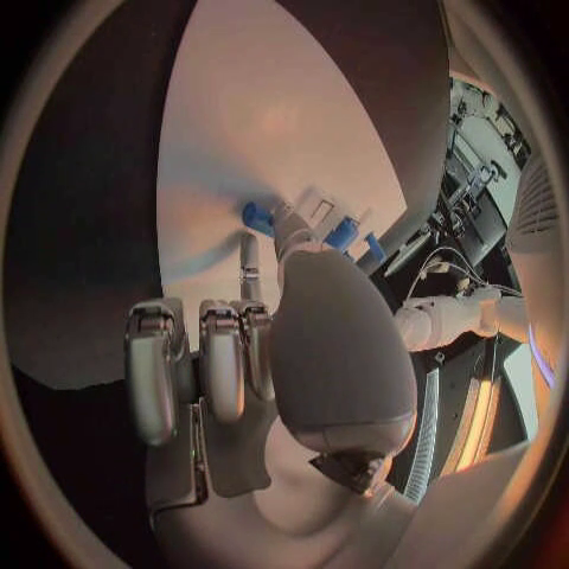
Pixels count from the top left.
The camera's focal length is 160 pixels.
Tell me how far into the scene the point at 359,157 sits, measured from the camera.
Around 11.5 cm.
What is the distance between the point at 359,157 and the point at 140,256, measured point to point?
approx 19.0 cm
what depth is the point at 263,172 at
Around 9.4 cm.
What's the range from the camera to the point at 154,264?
It's about 9.9 cm away.
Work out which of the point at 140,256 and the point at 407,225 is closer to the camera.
The point at 140,256 is closer.
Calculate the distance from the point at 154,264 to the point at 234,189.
Straight line: 7.7 cm.
